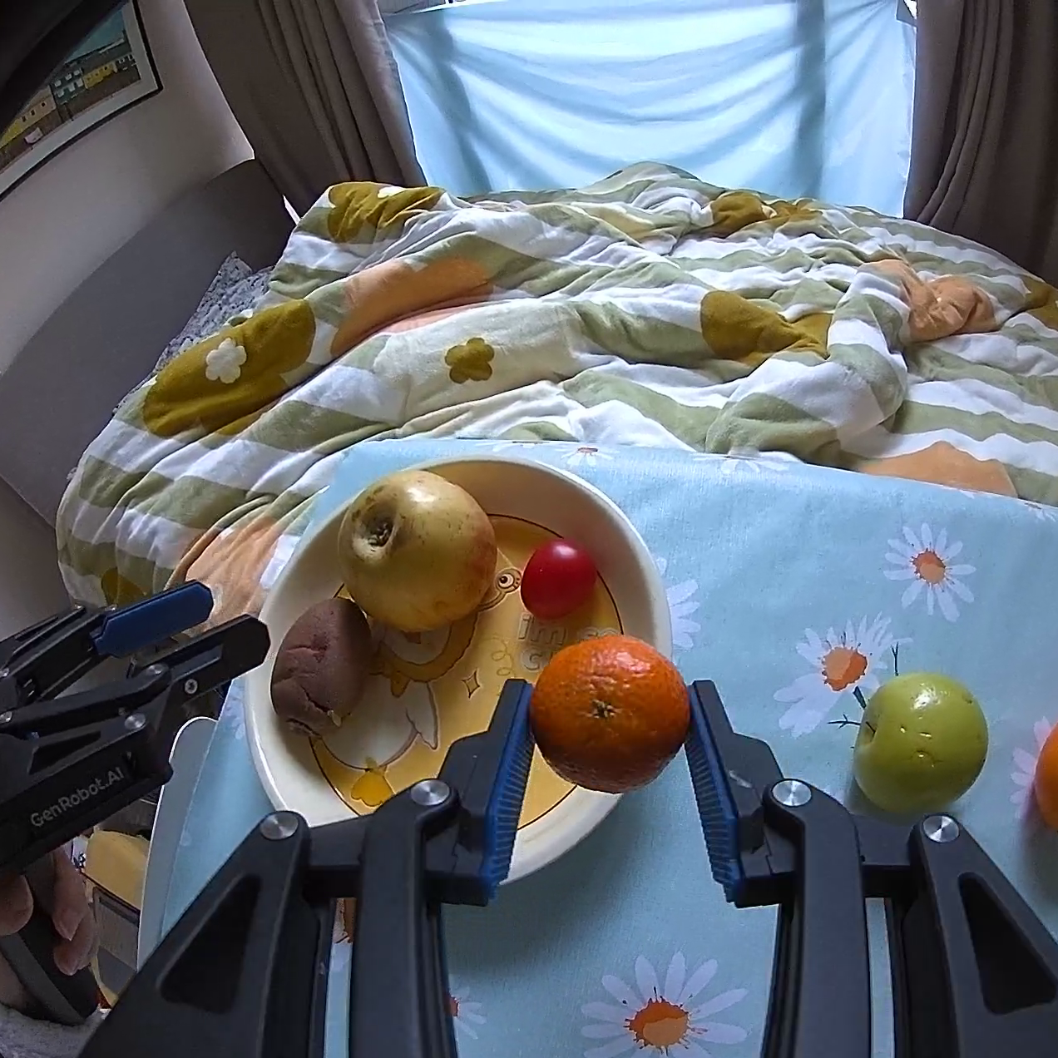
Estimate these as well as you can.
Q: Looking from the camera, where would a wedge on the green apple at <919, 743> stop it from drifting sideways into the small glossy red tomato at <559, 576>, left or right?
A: Left.
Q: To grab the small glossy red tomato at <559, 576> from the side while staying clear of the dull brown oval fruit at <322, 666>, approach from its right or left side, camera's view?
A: Right.
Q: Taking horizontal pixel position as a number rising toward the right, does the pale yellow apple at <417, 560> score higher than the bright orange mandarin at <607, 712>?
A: No.
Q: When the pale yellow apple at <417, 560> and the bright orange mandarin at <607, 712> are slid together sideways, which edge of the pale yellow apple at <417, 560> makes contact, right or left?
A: Right.
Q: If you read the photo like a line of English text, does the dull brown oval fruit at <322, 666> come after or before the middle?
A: Before.
